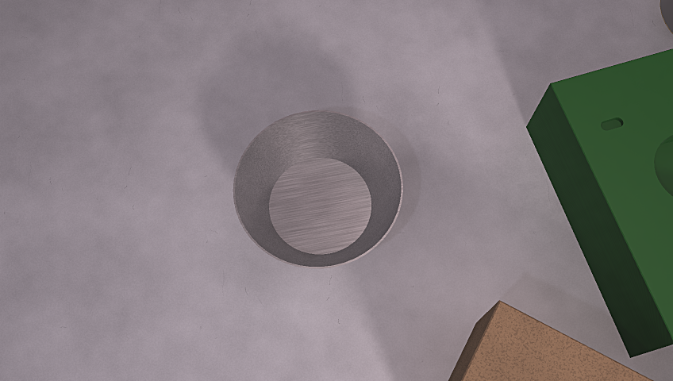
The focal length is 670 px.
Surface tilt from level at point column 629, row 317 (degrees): 90 deg
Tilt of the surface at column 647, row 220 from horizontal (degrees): 0 deg
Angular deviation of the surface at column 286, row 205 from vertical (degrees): 90 deg
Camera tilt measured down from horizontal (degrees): 69 deg
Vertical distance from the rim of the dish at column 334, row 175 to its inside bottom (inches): 1.4 inches
